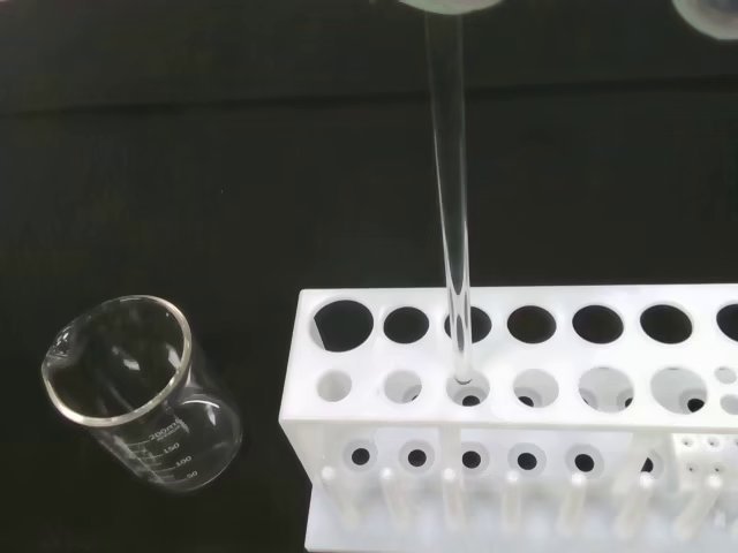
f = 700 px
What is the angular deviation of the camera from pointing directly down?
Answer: 37 deg
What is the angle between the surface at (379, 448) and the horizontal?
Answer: 8 deg
